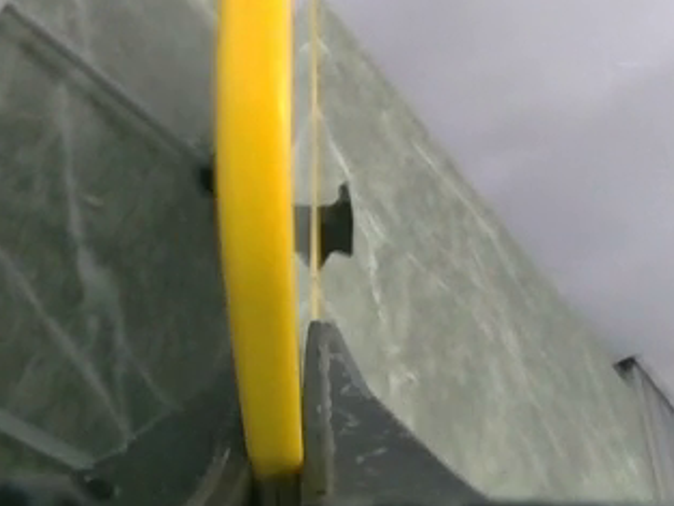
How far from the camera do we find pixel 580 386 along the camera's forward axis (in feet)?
1.970

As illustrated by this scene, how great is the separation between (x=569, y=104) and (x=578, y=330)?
178 millimetres

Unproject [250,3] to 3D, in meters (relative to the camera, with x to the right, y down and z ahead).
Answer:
(-0.007, -0.020, 0.068)

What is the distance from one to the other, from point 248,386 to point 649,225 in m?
0.651

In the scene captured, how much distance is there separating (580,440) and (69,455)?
401 mm

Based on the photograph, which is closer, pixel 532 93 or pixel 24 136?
pixel 24 136

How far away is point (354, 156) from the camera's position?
0.482 meters

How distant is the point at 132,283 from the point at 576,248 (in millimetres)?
496

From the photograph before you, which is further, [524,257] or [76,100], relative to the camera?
[524,257]

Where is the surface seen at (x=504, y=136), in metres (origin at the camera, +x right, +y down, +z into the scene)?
(0.130, -0.090, 0.652)

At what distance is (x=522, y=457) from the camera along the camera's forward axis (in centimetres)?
45.9

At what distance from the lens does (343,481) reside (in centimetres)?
7.9

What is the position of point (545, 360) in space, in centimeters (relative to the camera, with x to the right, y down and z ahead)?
(14.1, 7.2, 57.1)

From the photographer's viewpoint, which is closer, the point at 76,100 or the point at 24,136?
the point at 24,136

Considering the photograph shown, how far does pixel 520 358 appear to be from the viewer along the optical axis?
531 mm

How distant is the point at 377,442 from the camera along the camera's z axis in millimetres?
90

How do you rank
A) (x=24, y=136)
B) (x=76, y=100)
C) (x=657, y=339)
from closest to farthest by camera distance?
1. (x=24, y=136)
2. (x=76, y=100)
3. (x=657, y=339)

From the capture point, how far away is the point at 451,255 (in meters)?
0.525

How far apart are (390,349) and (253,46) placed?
0.341m

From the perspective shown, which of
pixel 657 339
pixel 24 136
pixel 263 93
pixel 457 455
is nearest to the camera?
pixel 263 93

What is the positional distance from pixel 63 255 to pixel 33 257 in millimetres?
12

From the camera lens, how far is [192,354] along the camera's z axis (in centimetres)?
28.5

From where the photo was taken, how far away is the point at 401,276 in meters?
0.451
